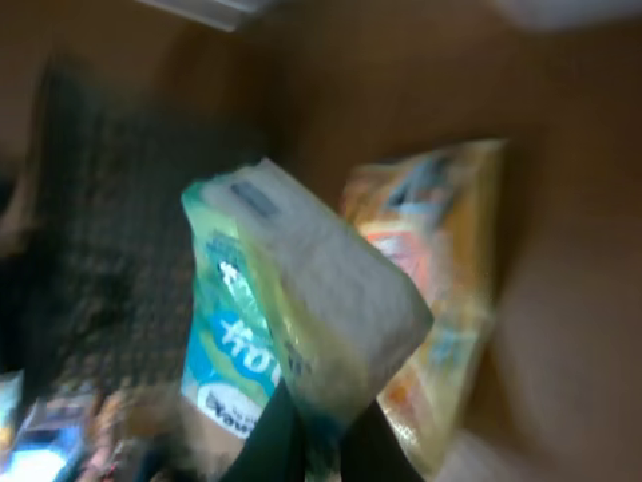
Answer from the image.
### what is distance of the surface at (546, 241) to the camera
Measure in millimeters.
234 millimeters

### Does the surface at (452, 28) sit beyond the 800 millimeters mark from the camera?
nope

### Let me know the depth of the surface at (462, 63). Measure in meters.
0.308 meters

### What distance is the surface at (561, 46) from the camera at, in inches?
9.5 inches

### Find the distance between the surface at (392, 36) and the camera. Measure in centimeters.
39.1 centimeters

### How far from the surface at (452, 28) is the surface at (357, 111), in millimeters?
130 millimeters

